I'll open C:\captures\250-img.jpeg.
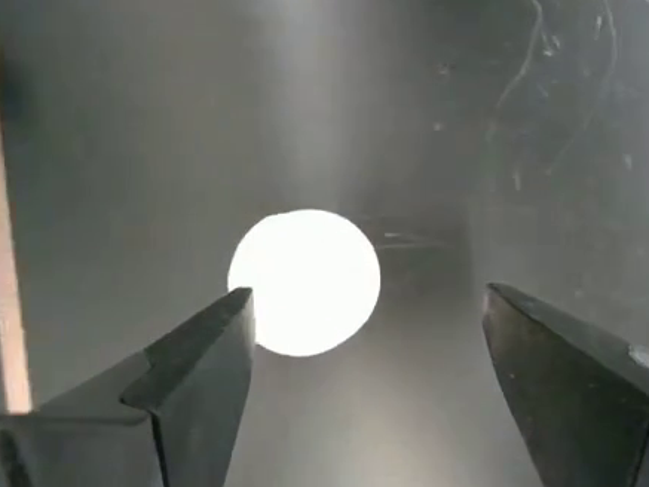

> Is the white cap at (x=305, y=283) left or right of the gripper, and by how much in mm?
20 millimeters left.
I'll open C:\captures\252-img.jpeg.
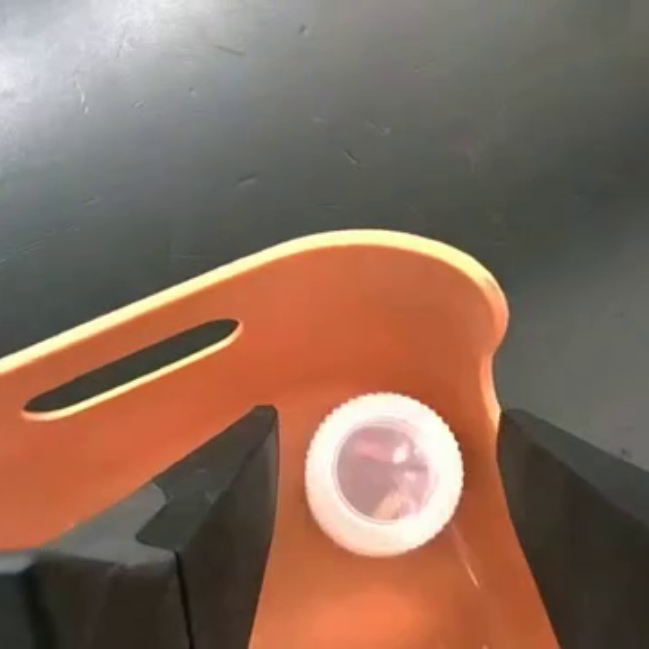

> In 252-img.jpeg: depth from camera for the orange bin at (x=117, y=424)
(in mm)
About 154 millimeters.
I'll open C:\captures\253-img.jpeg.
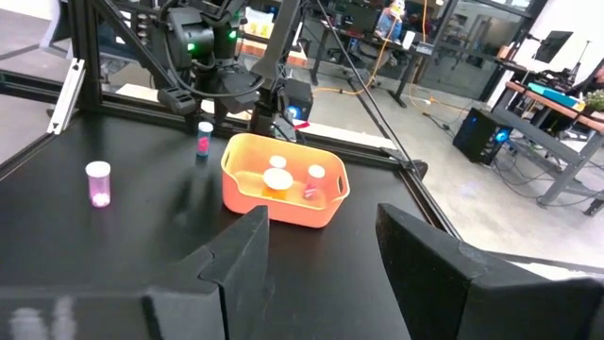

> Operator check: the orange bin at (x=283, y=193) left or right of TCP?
Left.
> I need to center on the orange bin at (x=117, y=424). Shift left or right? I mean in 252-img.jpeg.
Left.
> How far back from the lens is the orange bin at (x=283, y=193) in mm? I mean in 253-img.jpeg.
About 479 millimeters.
